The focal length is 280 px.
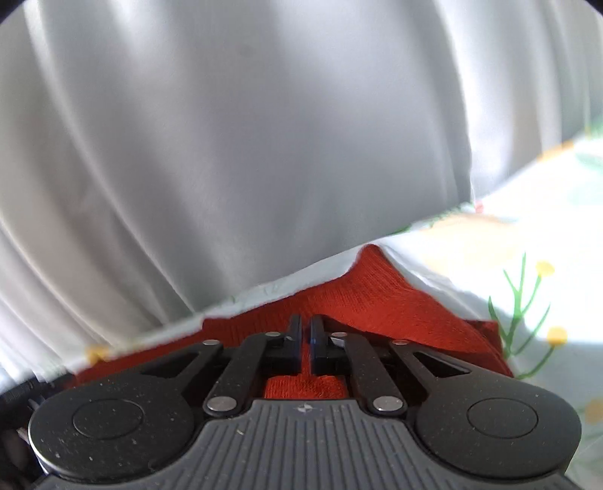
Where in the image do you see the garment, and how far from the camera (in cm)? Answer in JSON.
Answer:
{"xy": [377, 302], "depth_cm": 14.3}

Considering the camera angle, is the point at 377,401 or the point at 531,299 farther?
the point at 531,299

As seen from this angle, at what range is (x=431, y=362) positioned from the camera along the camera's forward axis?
75mm

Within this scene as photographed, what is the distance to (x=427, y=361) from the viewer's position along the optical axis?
7.6 centimetres

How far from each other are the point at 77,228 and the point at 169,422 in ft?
0.96

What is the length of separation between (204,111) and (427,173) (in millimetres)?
196

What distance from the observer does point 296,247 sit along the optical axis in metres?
0.27

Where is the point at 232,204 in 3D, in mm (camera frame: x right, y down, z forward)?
(-66, -44, 236)

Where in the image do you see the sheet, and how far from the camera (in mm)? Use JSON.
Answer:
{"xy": [490, 245], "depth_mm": 140}

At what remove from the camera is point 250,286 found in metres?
0.29

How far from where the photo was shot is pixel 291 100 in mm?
188

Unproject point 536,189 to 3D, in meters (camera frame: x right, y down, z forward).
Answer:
(0.159, -0.046, 0.142)

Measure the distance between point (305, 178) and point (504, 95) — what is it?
19.6cm

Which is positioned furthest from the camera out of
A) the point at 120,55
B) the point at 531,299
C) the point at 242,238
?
the point at 242,238

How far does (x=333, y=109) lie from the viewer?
19.4 centimetres

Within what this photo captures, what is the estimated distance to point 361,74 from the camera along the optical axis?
176 millimetres

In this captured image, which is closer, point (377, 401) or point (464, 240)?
point (377, 401)

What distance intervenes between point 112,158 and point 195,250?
0.399 feet

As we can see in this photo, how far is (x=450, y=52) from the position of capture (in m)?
0.16
